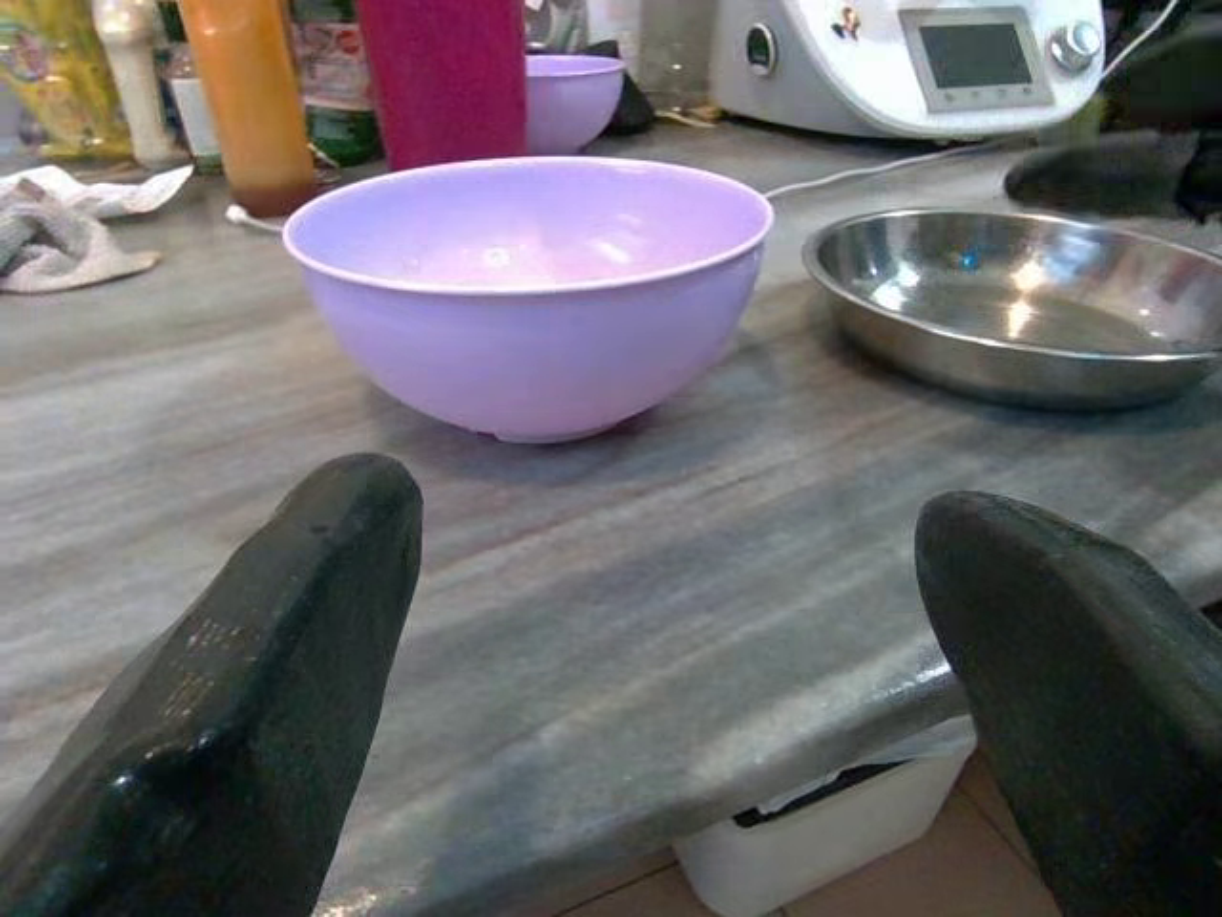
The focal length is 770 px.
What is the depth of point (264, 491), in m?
0.217
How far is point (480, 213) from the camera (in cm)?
28.6
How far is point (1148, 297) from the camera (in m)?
0.293
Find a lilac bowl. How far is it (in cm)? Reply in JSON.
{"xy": [527, 300], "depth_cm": 17.2}
